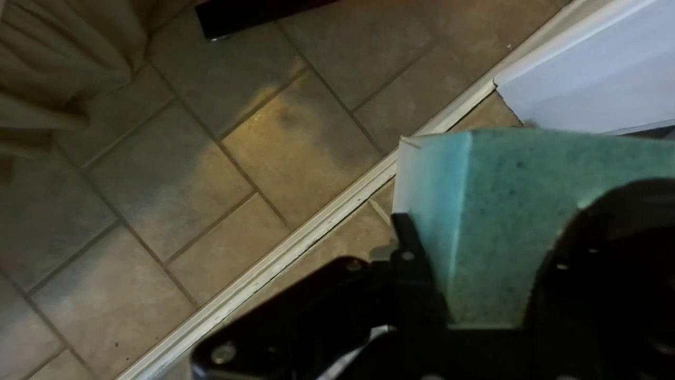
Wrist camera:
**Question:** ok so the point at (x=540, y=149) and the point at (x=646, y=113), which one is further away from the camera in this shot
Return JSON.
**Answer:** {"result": "point at (x=646, y=113)"}

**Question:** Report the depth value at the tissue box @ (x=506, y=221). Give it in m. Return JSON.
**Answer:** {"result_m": 0.094}

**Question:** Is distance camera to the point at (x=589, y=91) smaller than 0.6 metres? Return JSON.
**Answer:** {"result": true}

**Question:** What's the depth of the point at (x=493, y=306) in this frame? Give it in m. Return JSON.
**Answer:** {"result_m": 0.097}

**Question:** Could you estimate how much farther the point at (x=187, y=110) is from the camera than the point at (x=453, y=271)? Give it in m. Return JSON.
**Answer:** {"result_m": 0.871}

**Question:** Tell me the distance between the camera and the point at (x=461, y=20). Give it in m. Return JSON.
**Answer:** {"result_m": 0.999}

